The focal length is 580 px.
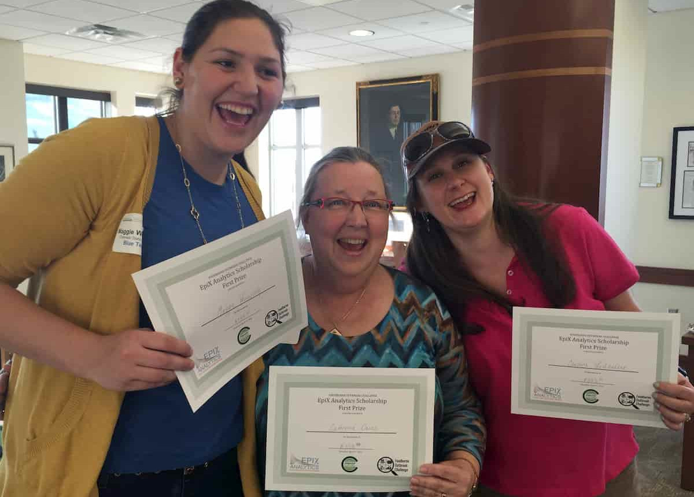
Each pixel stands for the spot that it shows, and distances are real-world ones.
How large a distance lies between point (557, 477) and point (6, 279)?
131 cm

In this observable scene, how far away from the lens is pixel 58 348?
100cm

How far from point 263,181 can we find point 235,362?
849 cm

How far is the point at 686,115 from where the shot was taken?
5156 millimetres

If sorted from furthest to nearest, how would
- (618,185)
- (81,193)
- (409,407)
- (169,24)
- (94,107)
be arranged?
1. (94,107)
2. (169,24)
3. (618,185)
4. (409,407)
5. (81,193)

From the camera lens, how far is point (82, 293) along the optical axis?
3.48 feet

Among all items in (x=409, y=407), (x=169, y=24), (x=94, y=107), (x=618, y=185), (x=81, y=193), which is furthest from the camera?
(x=94, y=107)

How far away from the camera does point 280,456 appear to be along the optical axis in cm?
124

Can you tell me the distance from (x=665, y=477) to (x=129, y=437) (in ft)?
11.9

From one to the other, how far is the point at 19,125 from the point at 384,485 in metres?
6.73

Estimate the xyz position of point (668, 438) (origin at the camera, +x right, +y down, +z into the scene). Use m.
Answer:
(2.34, 1.38, 4.22)

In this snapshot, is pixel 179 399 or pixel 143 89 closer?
pixel 179 399

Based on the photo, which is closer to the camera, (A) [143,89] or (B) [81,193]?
(B) [81,193]

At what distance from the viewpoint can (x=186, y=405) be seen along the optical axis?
46.1 inches

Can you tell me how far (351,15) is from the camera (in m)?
5.32

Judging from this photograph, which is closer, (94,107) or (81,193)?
(81,193)

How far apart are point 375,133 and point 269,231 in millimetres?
6724

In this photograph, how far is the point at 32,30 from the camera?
5.95 metres

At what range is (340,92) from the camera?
8164mm

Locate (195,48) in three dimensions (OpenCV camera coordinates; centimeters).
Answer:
(-31, -41, 119)

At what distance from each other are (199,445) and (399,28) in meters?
5.36

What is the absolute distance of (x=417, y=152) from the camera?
5.11 ft

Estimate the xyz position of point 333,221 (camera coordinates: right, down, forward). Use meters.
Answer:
(-0.03, -0.07, 1.38)
